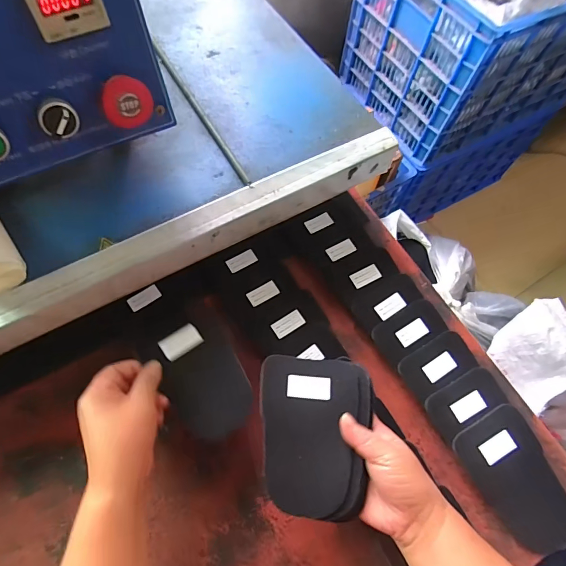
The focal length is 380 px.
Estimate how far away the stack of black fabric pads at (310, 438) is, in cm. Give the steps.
Edges: (316, 360), (316, 520)
Real span ≈ 15.2 cm
Span in the image = 520 − 360 = 160 px
Depth = focal length × real span / span in the image = 380 × 15.2 / 160 = 36.1 cm
